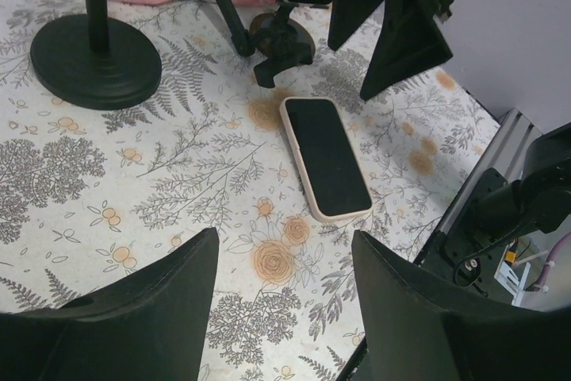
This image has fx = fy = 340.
**How far to the side of the end effector does the phone @ column 328, row 167 lie? [millimetres] Number only. Count left as positive.**
-42

**Left or right: which way must the jaws travel to line up with the round brown-edged disc?**
left

